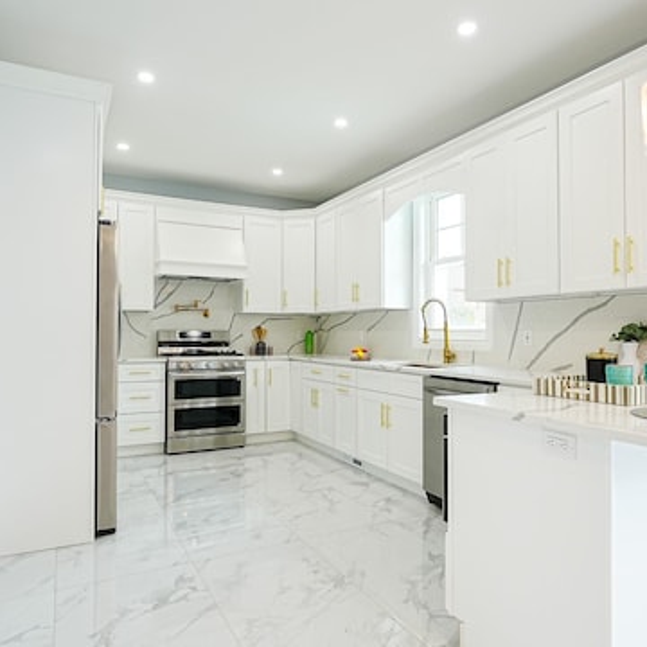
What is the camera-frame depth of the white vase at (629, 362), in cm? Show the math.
Edges: (631, 341), (632, 384)
True size parallel to the image plane ≈ 21.3 cm
Apparent size = √((632 − 631)² + (384 − 341)²) = 43 px
Focal length ≈ 530 px
Distance from the camera = focal length × true size / apparent size = 530 × 21.3 / 43 = 262.5 cm
